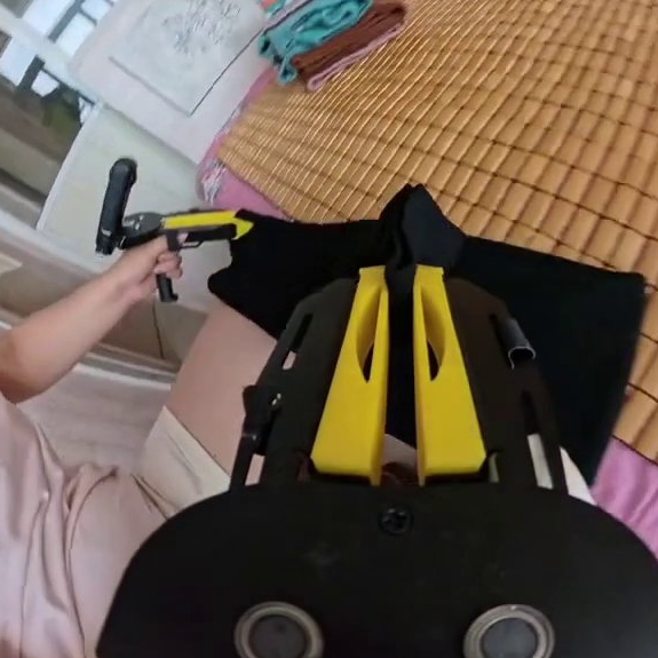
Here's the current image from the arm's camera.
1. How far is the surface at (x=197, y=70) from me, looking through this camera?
72.0 cm.
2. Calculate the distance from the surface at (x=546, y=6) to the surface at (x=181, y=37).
93.2 cm.
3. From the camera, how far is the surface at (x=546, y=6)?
23.4 cm.
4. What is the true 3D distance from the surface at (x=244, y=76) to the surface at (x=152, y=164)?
42.9 cm.
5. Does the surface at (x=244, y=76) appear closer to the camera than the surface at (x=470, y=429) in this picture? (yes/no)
No.
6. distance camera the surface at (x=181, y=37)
63.4 cm.
